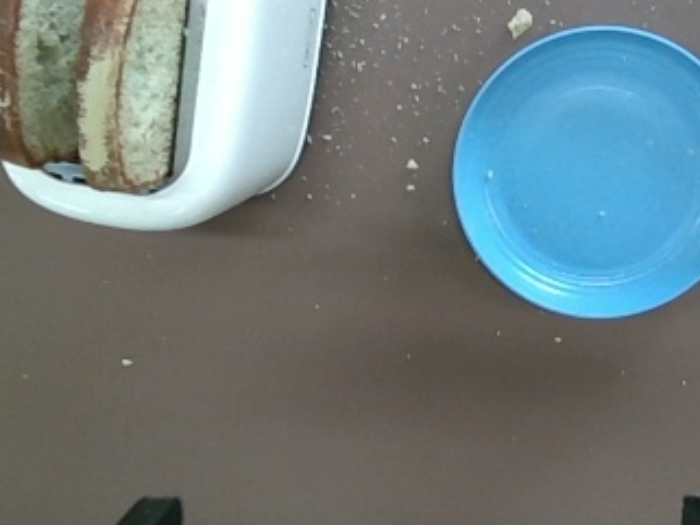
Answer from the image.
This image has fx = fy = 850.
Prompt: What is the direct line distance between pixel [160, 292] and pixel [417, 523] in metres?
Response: Approx. 0.259 metres.

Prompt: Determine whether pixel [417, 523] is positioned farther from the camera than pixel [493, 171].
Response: Yes.

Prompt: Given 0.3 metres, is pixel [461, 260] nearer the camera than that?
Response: No.

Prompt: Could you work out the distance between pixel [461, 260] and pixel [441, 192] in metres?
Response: Approx. 0.051 metres.

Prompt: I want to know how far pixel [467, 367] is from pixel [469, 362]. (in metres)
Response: Approx. 0.004 metres.

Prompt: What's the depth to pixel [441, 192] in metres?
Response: Approx. 0.589 metres.

